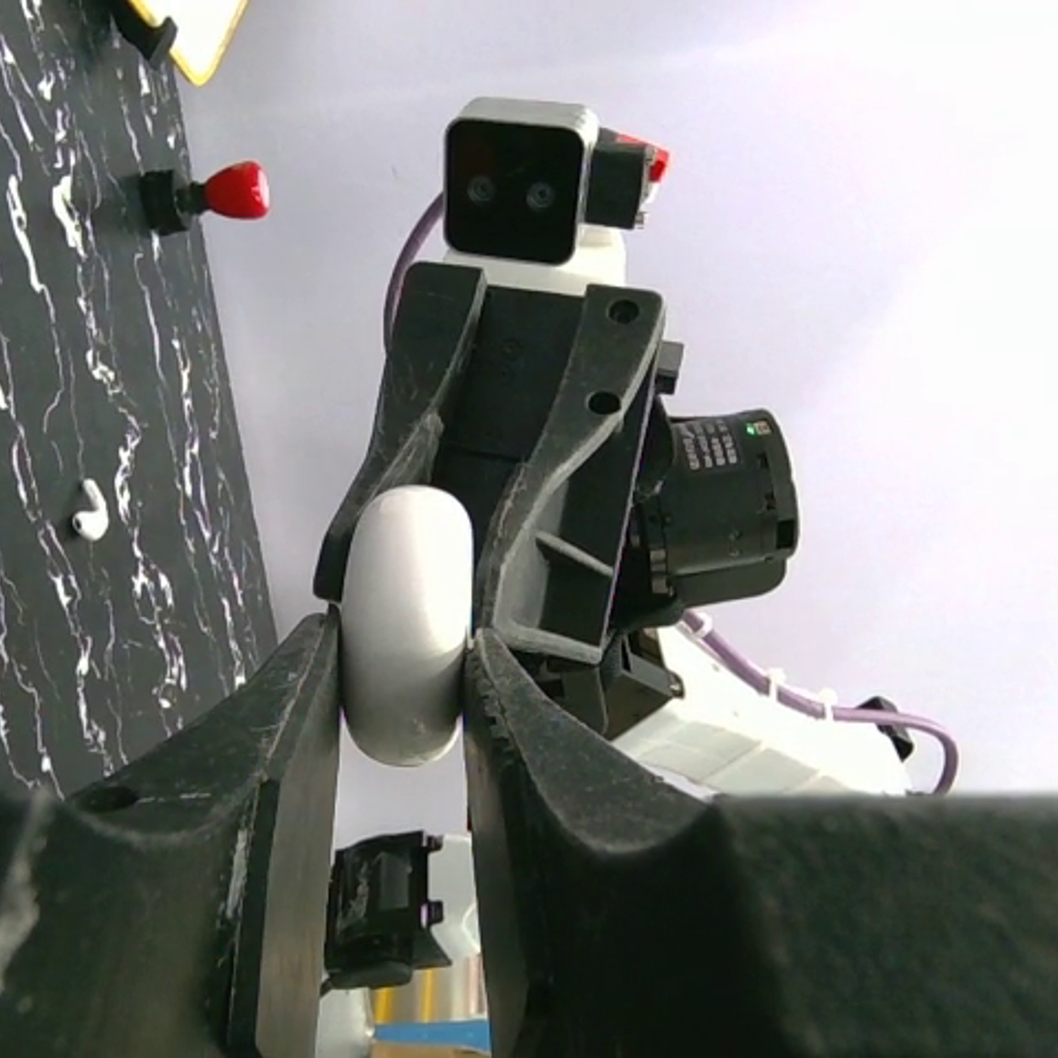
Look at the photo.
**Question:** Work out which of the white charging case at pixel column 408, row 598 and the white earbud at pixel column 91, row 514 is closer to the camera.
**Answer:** the white charging case

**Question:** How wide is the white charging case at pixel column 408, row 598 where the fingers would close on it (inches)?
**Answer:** 0.8 inches

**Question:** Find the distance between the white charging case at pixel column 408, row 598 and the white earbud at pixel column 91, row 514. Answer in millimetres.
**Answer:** 333 millimetres

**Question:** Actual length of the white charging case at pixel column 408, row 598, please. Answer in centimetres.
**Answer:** 4.7 centimetres

